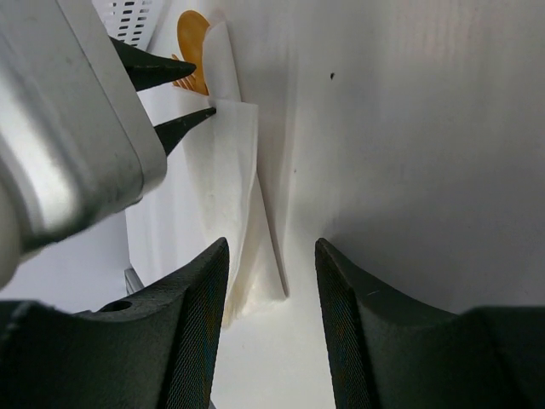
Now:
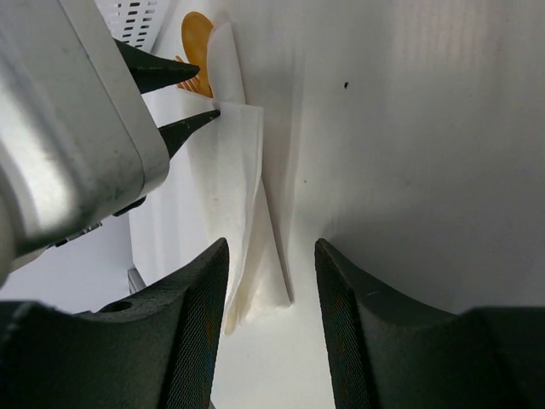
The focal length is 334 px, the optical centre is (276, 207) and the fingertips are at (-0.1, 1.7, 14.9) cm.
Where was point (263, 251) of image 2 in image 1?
[259, 246]
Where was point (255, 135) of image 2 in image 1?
[251, 133]
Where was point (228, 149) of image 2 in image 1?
[224, 147]
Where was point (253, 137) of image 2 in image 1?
[248, 135]
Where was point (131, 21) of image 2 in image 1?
[126, 20]
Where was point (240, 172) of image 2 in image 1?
[236, 170]
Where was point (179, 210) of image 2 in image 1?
[175, 208]
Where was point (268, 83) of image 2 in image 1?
[263, 81]
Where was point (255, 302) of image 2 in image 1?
[251, 296]
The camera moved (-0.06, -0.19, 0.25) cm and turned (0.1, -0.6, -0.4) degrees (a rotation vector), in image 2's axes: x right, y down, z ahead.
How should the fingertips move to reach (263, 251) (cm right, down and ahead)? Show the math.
Same point in image 1: (259, 246)
Lens distortion: small
Corrected for the turn = (259, 246) rotated by (-0.1, 0.6, 0.4) degrees = (262, 246)
Disparity in y = 246 - 251 = -5 px, too small to triangulate
Estimated depth ~ 18.6 cm
Right of the camera = (x - centre x) * depth / focal length = (263 - 276) * 18.6 / 334 = -0.7 cm
Down from the camera = (y - centre y) * depth / focal length = (251 - 207) * 18.6 / 334 = 2.5 cm
Offset = (right, down, depth) - fingertips = (-0.7, 2.5, 18.6) - (-0.1, 1.7, 14.9) = (-0.6, 0.8, 3.7) cm
Would closing now pinch that exact spot? no
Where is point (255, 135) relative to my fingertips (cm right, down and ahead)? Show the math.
Same point in image 1: (251, 133)
Lens distortion: small
Corrected for the turn = (251, 133) rotated by (-0.1, 0.6, 0.4) degrees = (255, 134)
Disparity in y = 134 - 135 = -1 px, too small to triangulate
Estimated depth ~ 17.9 cm
Right of the camera = (x - centre x) * depth / focal length = (255 - 276) * 17.9 / 334 = -1.1 cm
Down from the camera = (y - centre y) * depth / focal length = (135 - 207) * 17.9 / 334 = -3.9 cm
Offset = (right, down, depth) - fingertips = (-1.1, -3.9, 17.9) - (-0.1, 1.7, 14.9) = (-1.0, -5.6, 3.0) cm
Would closing now pinch that exact spot? no
